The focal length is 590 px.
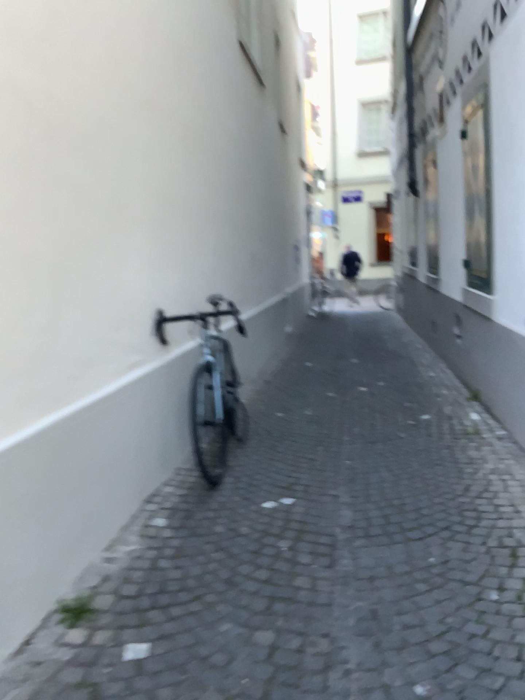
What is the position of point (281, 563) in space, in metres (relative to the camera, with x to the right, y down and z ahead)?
(0.09, 0.93, 2.47)

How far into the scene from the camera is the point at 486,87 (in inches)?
157

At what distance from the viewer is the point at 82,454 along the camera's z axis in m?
2.42

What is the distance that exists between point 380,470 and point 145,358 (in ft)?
5.02

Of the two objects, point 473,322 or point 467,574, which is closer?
point 467,574

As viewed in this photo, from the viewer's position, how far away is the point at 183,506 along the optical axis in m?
3.03

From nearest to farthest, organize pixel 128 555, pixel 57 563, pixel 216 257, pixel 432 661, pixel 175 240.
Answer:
pixel 432 661
pixel 57 563
pixel 128 555
pixel 175 240
pixel 216 257

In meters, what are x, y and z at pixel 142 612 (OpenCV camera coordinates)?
(-0.43, 0.98, 2.12)

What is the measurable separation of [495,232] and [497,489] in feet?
6.21

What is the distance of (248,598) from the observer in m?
2.21

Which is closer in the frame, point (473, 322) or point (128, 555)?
point (128, 555)

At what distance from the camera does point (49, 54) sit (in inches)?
89.5

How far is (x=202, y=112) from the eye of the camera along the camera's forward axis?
454 cm

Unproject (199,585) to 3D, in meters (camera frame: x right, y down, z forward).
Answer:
(-0.24, 0.95, 2.30)

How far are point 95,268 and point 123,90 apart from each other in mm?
995

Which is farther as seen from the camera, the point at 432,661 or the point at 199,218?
the point at 199,218

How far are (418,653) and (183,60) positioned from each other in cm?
381

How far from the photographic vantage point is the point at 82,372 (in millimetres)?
2498

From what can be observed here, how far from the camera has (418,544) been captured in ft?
8.43

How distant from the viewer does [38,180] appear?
7.15ft

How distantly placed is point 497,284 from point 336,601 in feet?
8.88

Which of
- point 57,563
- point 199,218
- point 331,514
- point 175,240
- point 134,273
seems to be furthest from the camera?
point 199,218

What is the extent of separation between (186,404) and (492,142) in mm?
2706
